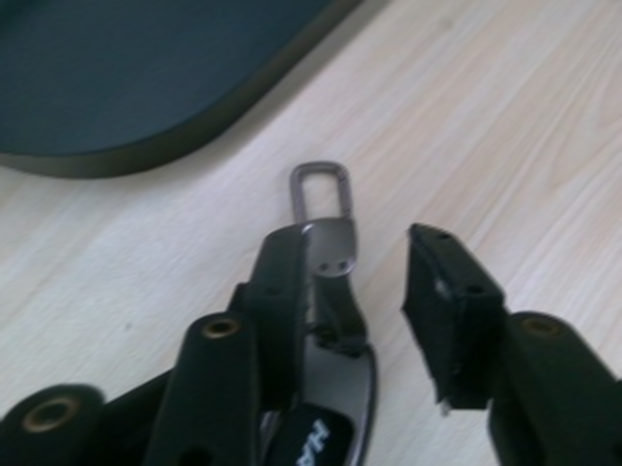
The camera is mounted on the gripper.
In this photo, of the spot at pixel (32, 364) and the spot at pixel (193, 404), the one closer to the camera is the spot at pixel (193, 404).
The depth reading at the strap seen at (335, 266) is 14.3 centimetres.
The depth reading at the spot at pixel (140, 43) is 15.6 centimetres.
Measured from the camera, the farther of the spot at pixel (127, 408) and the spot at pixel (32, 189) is the spot at pixel (32, 189).
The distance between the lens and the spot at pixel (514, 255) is 17.0 centimetres.
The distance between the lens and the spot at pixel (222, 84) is 15.9 centimetres.
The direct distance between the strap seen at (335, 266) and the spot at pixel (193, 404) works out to 9.3 centimetres.
